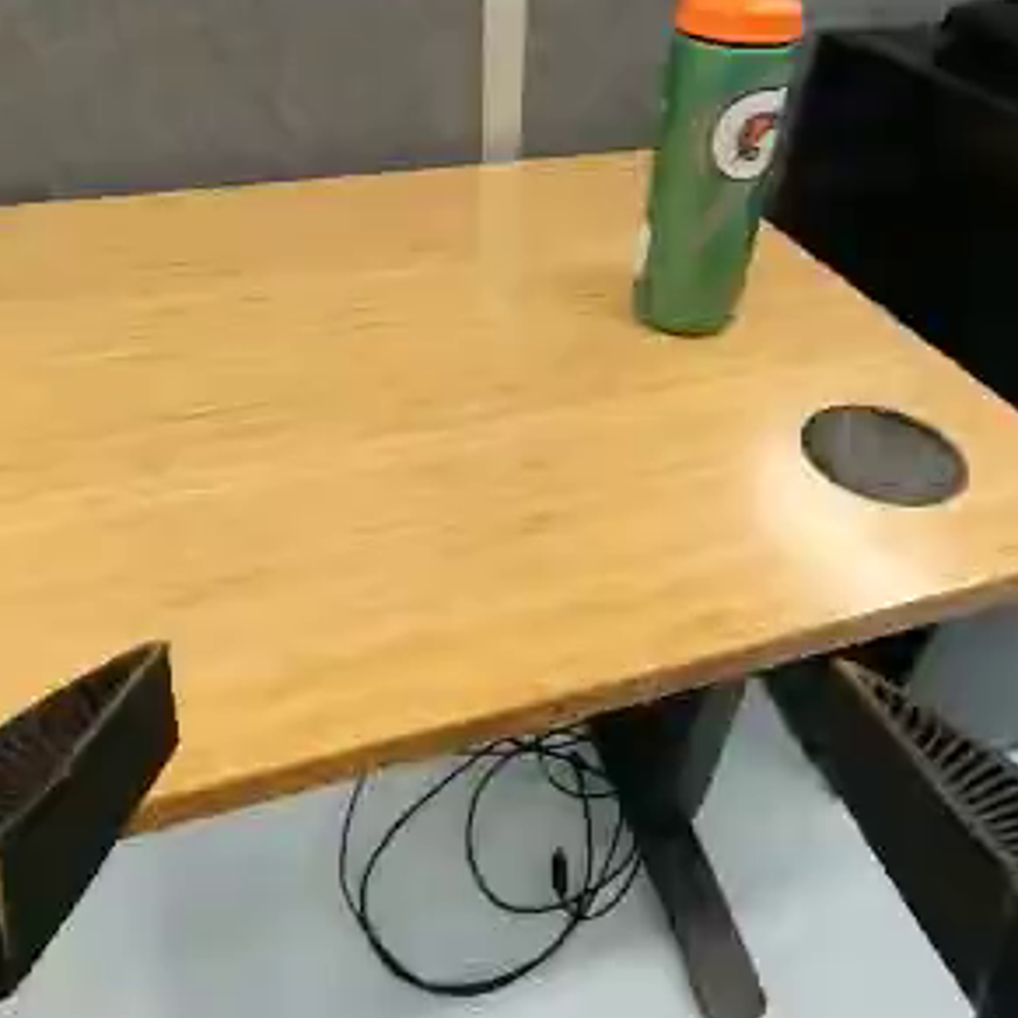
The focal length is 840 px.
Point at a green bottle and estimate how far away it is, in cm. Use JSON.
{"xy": [739, 26], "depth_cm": 45.9}
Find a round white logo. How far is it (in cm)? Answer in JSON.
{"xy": [750, 120], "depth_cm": 49.0}
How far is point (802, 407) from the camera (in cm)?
54.9
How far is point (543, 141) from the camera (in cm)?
87.4
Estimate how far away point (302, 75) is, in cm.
75.8
